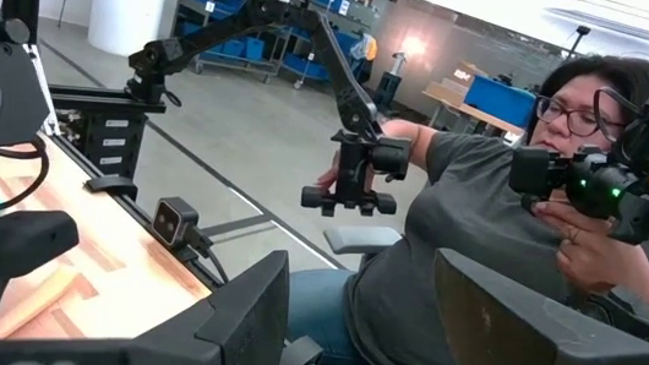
Q: Between the surface at 121,243 and the surface at 505,120, which is nearer the lens?
A: The surface at 121,243, I think.
Q: Estimate how far from the lens the surface at 513,45 is.
A: That's 417 centimeters.
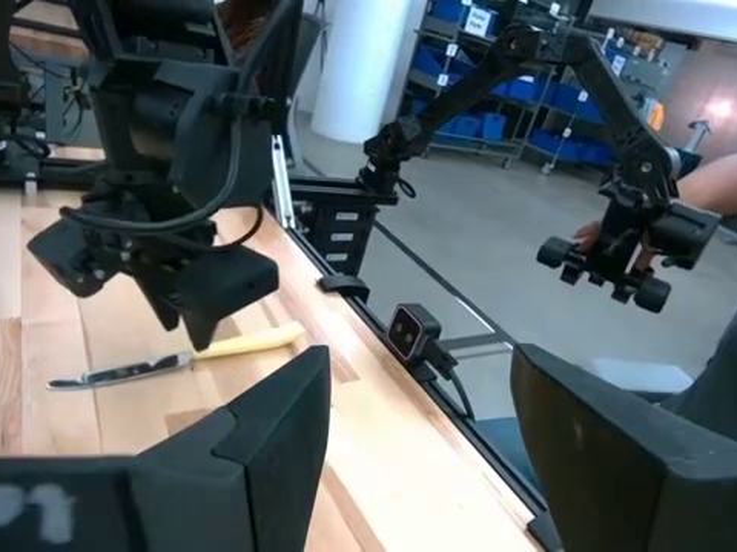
Q: Between the surface at 186,462 and the surface at 513,249, which is nearer the lens?
A: The surface at 186,462, I think.
Q: Estimate how far from the lens the surface at 217,78 is.
A: That's 26 centimeters.
